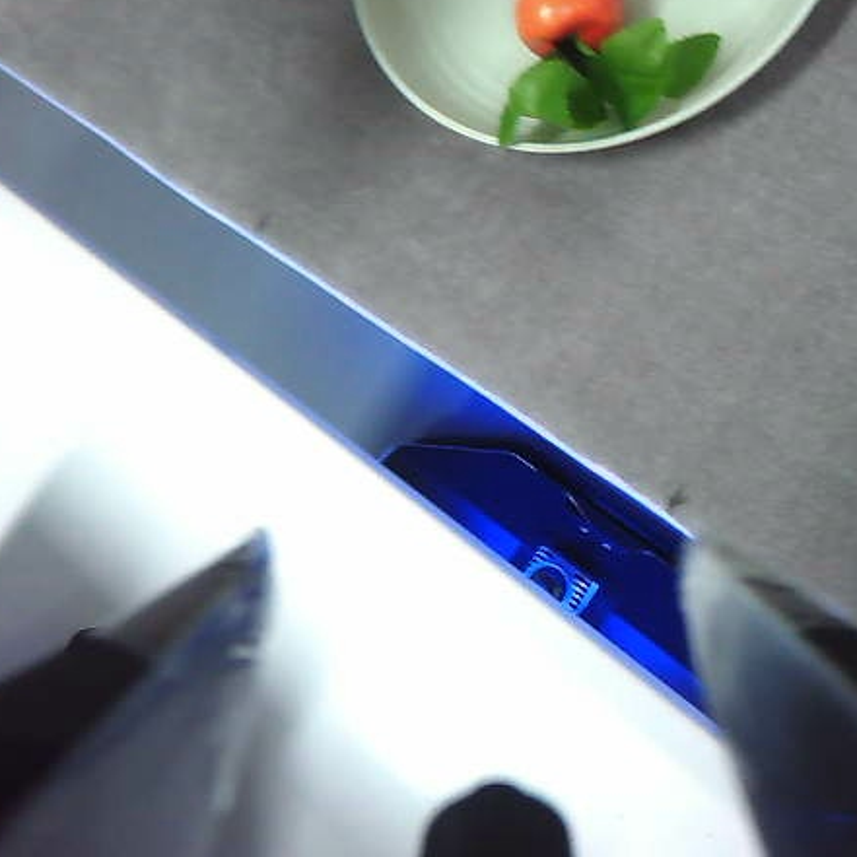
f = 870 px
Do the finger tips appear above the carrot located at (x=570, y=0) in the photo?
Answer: No.
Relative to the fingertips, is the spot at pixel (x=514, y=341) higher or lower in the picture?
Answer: The spot at pixel (x=514, y=341) is higher in the picture.
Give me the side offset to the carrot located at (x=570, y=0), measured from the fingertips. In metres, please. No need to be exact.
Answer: For the carrot located at (x=570, y=0): 0.03 m to the right.
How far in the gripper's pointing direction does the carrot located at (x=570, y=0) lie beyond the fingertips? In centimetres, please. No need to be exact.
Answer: Still 25 cm.
